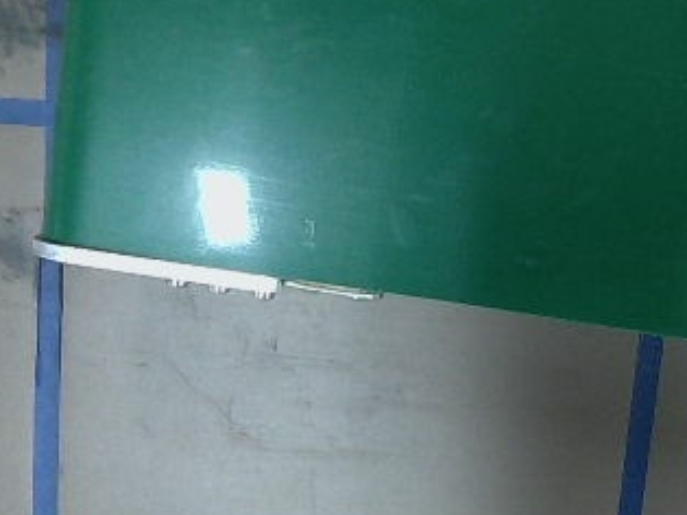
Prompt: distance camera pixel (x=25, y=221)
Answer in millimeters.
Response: About 418 mm from the camera.

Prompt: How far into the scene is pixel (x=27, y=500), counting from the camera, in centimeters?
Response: Around 43.7 cm.

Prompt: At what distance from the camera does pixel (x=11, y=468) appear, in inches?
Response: 17.1 in.

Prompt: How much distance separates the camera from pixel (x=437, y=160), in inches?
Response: 12.9 in or so.

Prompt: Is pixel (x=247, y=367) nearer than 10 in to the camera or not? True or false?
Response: False.

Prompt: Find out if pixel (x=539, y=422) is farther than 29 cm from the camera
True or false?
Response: True.

